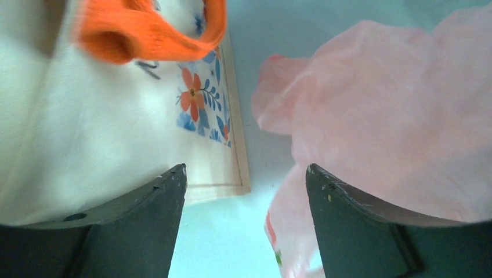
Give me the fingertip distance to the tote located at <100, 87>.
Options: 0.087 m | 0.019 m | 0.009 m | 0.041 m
0.087 m
